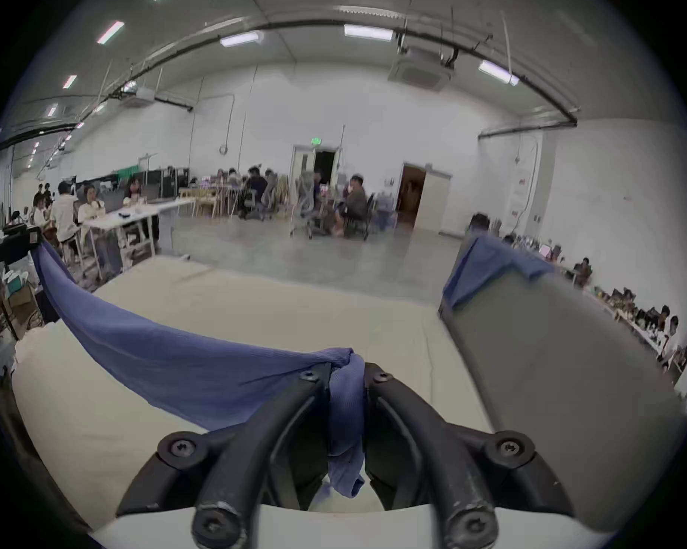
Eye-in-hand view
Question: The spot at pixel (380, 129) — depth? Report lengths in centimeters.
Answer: Seen from the camera, the spot at pixel (380, 129) lies at a depth of 555.0 cm.

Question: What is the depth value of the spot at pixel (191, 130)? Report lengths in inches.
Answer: Relative to the camera, the spot at pixel (191, 130) sits at a depth of 220.1 in.

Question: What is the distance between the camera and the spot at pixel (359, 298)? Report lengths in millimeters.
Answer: Measured from the camera, the spot at pixel (359, 298) is 1168 mm away.

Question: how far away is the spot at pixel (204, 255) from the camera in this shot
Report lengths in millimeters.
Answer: The estimated depth of the spot at pixel (204, 255) from the camera is 2465 mm.

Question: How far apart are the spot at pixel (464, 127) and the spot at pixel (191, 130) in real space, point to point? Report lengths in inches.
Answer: The Euclidean distance from the spot at pixel (464, 127) to the spot at pixel (191, 130) measures 391.9 in.

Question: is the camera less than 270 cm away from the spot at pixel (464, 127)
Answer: no

